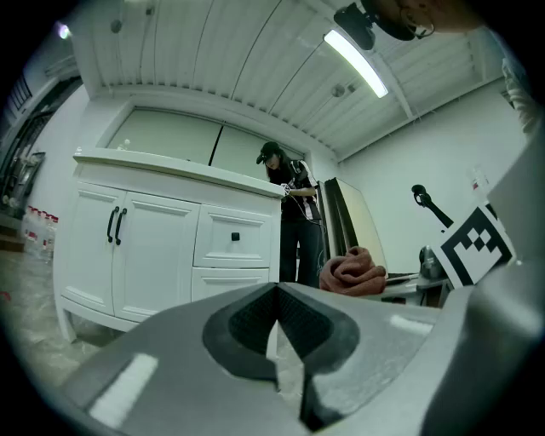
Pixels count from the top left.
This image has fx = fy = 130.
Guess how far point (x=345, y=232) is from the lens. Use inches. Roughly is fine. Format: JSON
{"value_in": 69}

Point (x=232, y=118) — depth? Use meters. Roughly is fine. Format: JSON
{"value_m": 1.79}

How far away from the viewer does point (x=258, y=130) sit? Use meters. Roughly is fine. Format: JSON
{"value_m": 2.03}

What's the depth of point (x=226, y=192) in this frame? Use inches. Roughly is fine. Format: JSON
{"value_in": 20}

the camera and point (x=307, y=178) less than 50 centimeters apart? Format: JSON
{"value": false}

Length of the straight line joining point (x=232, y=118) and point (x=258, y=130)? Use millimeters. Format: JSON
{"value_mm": 491}

